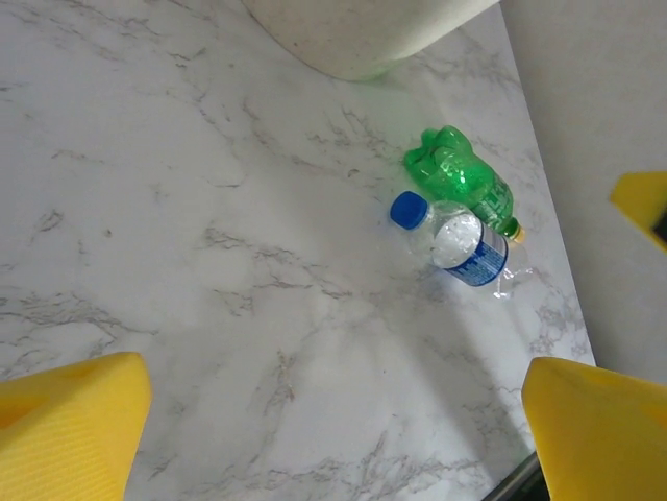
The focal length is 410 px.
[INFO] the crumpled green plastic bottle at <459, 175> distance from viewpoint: 372mm
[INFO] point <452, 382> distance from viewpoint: 379mm
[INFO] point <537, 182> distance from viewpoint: 599mm
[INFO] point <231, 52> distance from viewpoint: 300mm
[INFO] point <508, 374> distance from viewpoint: 440mm
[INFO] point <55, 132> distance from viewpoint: 216mm
